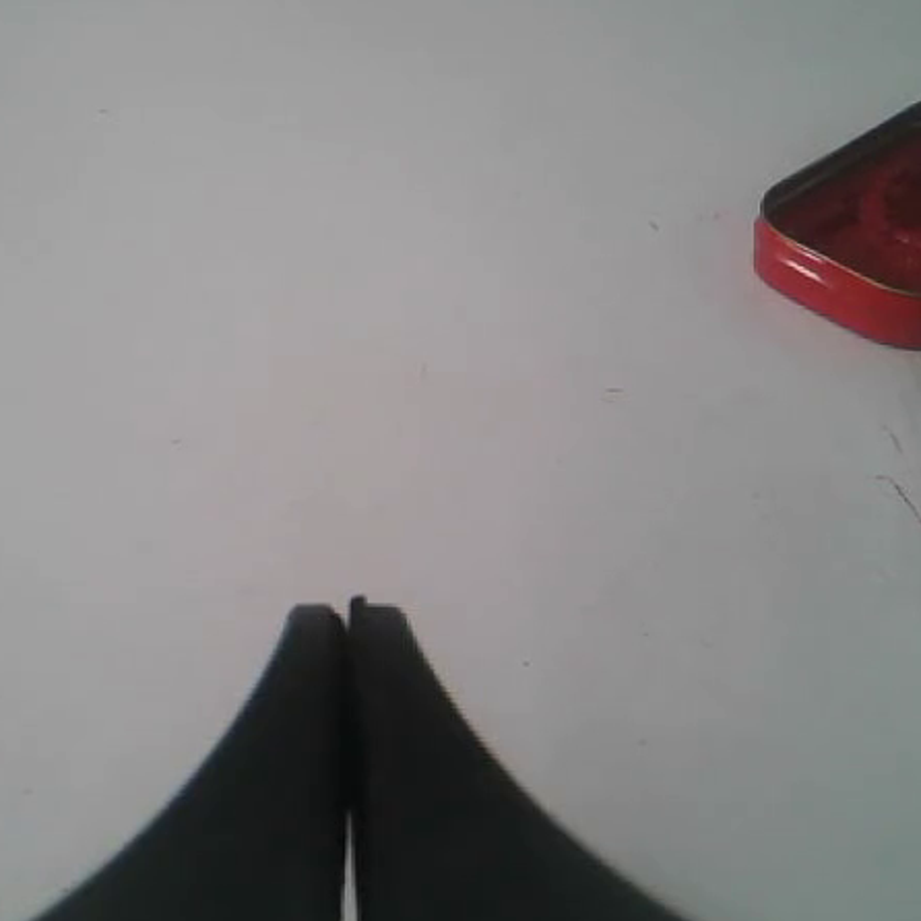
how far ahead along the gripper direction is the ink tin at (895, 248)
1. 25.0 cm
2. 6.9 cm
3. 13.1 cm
1
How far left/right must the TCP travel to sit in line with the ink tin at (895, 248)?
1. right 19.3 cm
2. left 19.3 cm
1
